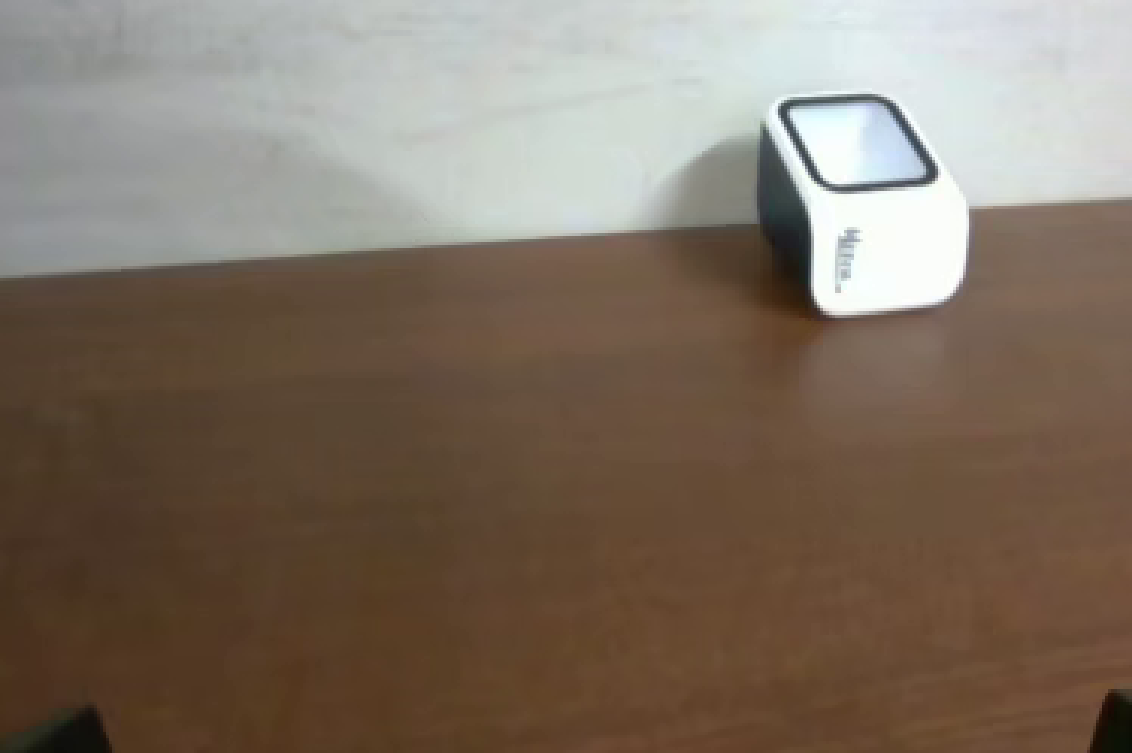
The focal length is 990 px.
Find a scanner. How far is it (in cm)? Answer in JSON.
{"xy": [864, 201], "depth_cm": 51.3}
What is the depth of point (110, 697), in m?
0.319
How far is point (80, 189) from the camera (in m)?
0.576
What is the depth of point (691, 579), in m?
0.367
